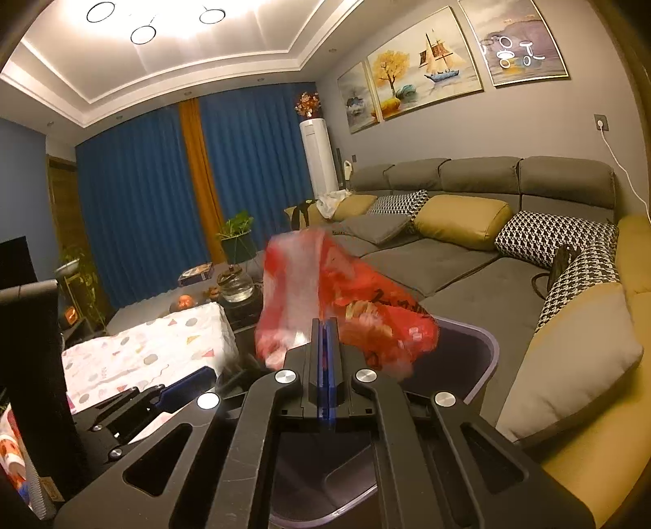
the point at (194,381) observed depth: 151 millimeters
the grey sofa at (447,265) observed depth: 1135 millimeters
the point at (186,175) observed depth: 2698 millimeters
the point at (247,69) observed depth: 2312 millimeters
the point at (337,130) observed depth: 3017 millimeters
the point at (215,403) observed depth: 66 millimeters
